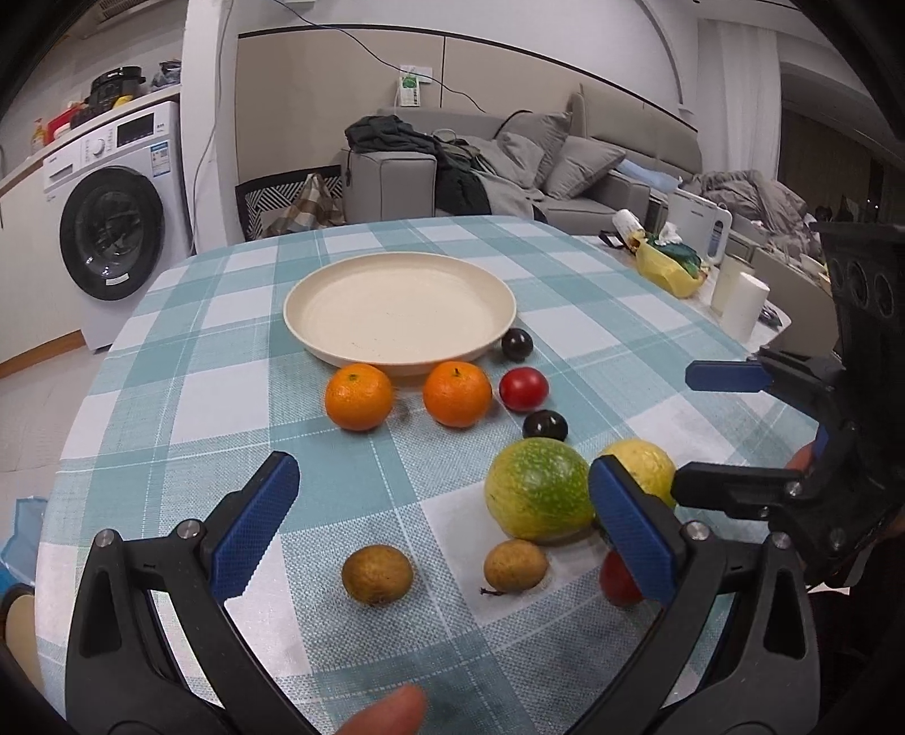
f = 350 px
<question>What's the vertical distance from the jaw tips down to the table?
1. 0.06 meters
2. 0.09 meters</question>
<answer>1. 0.06 meters</answer>
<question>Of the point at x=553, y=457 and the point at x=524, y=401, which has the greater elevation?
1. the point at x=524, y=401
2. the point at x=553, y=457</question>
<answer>2. the point at x=553, y=457</answer>
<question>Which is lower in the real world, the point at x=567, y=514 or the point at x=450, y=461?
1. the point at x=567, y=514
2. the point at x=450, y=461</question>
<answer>2. the point at x=450, y=461</answer>
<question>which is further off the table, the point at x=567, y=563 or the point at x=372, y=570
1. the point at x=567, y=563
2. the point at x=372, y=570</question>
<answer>2. the point at x=372, y=570</answer>
